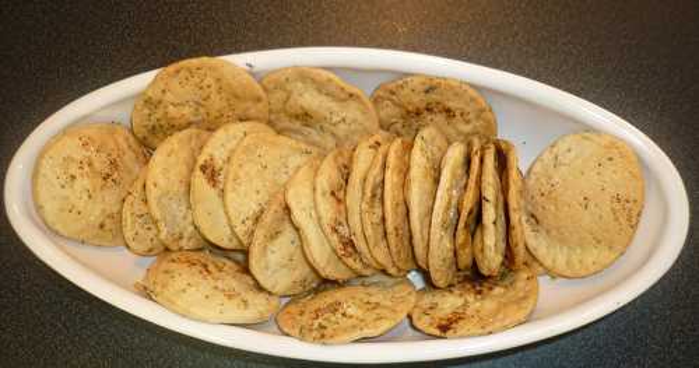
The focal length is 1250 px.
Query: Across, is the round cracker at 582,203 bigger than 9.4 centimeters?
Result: no
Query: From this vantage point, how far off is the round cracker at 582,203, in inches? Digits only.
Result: 22.8
